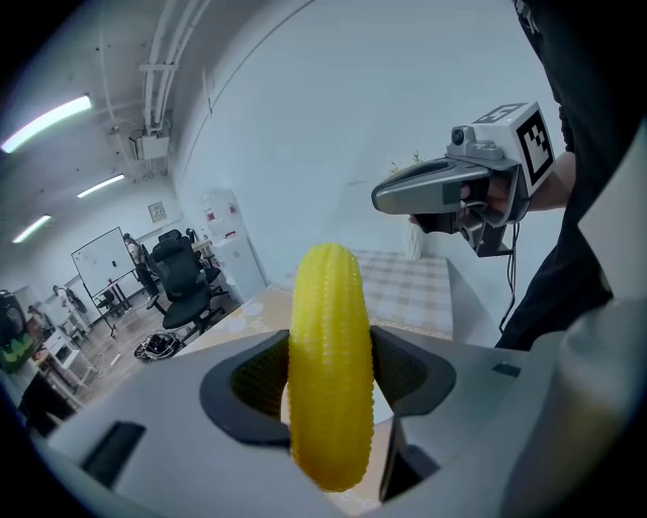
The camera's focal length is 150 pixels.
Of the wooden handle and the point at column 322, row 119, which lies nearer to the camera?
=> I'd need a view that shows the wooden handle, and this one doesn't.
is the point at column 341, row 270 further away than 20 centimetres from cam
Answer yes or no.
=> No
